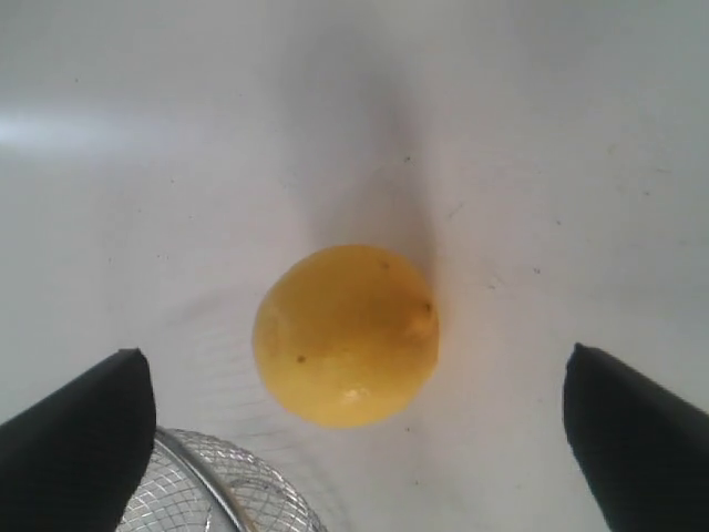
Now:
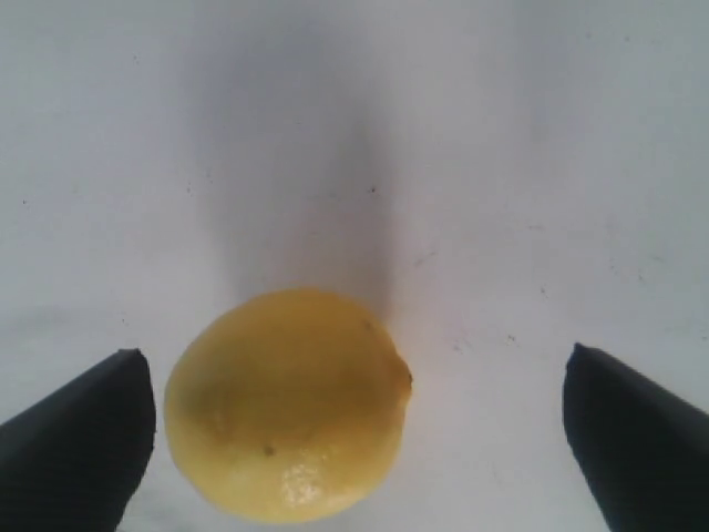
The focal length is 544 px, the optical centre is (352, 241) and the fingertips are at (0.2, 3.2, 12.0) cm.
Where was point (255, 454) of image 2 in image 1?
[293, 363]
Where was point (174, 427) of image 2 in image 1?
[256, 351]
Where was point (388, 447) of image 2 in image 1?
[402, 360]
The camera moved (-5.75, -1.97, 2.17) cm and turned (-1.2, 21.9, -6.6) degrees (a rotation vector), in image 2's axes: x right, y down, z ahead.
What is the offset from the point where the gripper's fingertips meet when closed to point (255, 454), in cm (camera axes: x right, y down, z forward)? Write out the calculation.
In image 1: (293, 363)
Lens distortion: small
Without the rotation = (293, 363) rotated by (1.2, -21.9, 6.6) degrees = (47, 345)
Shift in x = 47 - 255 = -208 px
Pixels from centre = 47 - 352 = -305 px
Depth = (focal length * move right - pixels from centre * move ahead) / shift = (544 * (-5.75) - (-305) * 2.17) / (-208) = (-3128 - (-661.85)) / (-208) = -2466.15 / (-208) = 11.9 cm
Right of the camera = (x - centre x) * depth / focal length = (255 - 352) * 11.9 / 544 = -2.1 cm
Down from the camera = (y - centre y) * depth / focal length = (454 - 241) * 11.9 / 544 = 4.7 cm
Offset = (right, down, depth) - fingertips = (-2.1, 4.7, 11.9) - (0.2, 3.2, 12.0) = (-2.3, 1.5, -0.1) cm
Between the fingers? maybe
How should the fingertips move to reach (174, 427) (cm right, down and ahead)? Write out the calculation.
In image 1: (256, 351)
Lens distortion: small
Without the rotation = (256, 351) rotated by (1.2, -21.9, 6.6) degrees = (0, 329)
Shift in x = 0 - 174 = -174 px
Pixels from centre = 0 - 352 = -352 px
Depth = (focal length * move right - pixels from centre * move ahead) / shift = (544 * (-5.75) - (-352) * 2.17) / (-174) = (-3128 - (-763.84)) / (-174) = -2364.16 / (-174) = 13.6 cm
Right of the camera = (x - centre x) * depth / focal length = (174 - 352) * 13.6 / 544 = -4.4 cm
Down from the camera = (y - centre y) * depth / focal length = (427 - 241) * 13.6 / 544 = 4.6 cm
Offset = (right, down, depth) - fingertips = (-4.4, 4.6, 13.6) - (0.2, 3.2, 12.0) = (-4.6, 1.4, 1.6) cm
Between the fingers? no
